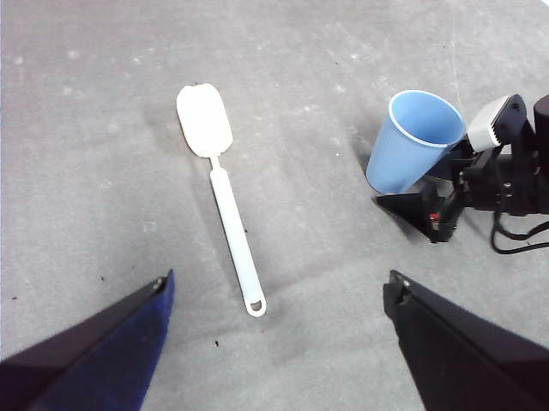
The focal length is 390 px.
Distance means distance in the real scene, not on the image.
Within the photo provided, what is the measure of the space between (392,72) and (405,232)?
0.307 m

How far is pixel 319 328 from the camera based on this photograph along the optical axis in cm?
37.5

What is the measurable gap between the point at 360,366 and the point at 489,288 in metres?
0.183

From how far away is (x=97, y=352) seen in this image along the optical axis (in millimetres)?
86

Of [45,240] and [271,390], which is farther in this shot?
[45,240]

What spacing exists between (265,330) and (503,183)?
0.250m

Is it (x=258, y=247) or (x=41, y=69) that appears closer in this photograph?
(x=258, y=247)

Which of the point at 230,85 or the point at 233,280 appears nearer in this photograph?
the point at 233,280

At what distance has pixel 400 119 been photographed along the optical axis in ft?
1.454

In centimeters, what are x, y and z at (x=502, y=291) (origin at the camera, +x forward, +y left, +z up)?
(43.6, -24.6, -9.5)

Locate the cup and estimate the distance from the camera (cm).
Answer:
[411, 142], 39.4 cm

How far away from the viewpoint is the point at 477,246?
1.524 feet

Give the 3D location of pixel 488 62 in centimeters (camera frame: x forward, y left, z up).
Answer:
(70.0, -37.0, 25.7)

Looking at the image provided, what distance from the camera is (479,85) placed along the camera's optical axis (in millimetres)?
655

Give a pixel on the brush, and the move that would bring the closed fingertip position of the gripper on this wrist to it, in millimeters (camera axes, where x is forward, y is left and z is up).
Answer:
(221, 193), offset (285, 64, 41)

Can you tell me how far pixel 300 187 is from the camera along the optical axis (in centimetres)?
47.1

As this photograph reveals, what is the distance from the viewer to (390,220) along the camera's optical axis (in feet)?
1.522

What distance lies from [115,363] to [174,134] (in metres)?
0.420

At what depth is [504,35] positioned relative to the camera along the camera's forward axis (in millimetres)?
766
